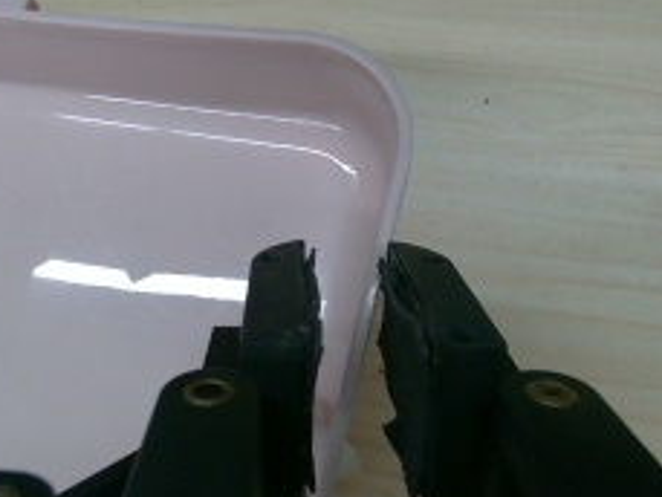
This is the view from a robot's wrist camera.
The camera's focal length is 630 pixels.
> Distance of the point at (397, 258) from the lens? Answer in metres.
0.103 metres
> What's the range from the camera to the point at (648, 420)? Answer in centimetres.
19.2 centimetres
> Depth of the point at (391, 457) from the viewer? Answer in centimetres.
20.4 centimetres
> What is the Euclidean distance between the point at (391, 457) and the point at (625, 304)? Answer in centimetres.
8.7 centimetres
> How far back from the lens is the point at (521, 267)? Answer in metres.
0.208 metres
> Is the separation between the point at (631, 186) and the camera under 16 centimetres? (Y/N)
N
